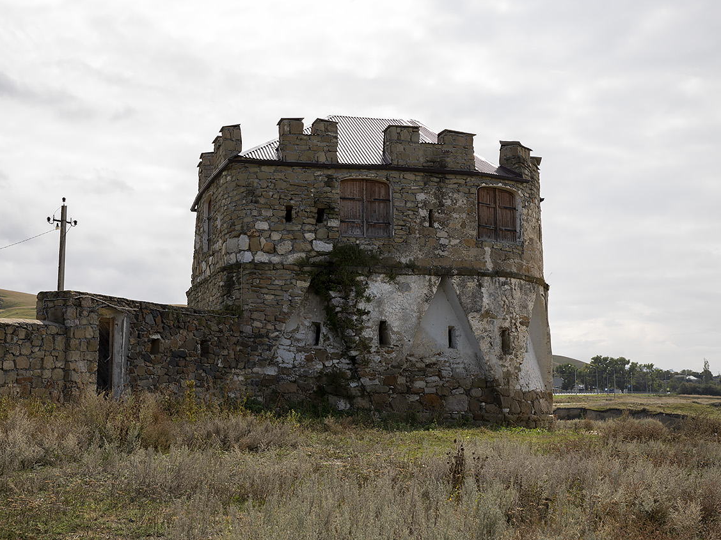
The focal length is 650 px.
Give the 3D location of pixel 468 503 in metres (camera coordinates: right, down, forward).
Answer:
(1.06, 2.29, 6.37)

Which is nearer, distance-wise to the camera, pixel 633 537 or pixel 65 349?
pixel 633 537

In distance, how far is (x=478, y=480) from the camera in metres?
7.66

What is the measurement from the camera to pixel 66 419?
955cm

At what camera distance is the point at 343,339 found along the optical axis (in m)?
16.6

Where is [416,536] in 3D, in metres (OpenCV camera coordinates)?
(0.47, 2.21, 5.39)

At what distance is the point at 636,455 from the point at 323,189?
401 inches

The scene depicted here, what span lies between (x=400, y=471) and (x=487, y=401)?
31.4 ft

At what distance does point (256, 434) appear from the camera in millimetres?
10467

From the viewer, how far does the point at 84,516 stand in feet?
20.6

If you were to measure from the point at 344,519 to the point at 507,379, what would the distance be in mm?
12655

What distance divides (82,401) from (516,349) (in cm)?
1172

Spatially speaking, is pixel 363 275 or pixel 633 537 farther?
pixel 363 275

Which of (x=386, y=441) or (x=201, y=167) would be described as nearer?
(x=386, y=441)

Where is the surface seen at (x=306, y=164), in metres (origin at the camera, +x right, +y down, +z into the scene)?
(-1.42, -2.80, 17.08)

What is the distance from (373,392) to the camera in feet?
53.7

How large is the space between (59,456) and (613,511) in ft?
21.5

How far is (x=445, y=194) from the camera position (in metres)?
17.7

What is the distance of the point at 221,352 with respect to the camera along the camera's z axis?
1550 cm

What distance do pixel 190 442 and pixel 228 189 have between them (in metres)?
8.89

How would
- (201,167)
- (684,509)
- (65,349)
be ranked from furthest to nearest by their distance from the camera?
(201,167)
(65,349)
(684,509)

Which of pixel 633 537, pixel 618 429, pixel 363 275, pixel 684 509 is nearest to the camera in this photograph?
pixel 633 537

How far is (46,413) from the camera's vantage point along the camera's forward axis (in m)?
10.0
